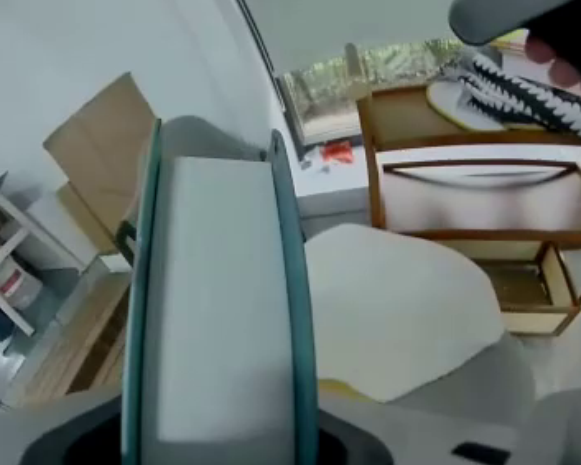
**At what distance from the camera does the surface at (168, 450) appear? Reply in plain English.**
The camera is 5.0 cm from the surface at (168, 450).

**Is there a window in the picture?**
Yes, near the top.

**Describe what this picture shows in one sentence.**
A gripper with teal-edged jaws is seen in a room with a pale, rounded flat piece, a brown-framed rack holding a black-and-white patterned item, a window, and some cardboard leaning by the wall.

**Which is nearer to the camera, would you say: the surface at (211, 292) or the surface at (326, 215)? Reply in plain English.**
Going with the surface at (211, 292).

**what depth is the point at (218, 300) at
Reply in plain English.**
The camera is 7.6 cm from the point at (218, 300).

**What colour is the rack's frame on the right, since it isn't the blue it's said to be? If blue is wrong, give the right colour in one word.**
Brown

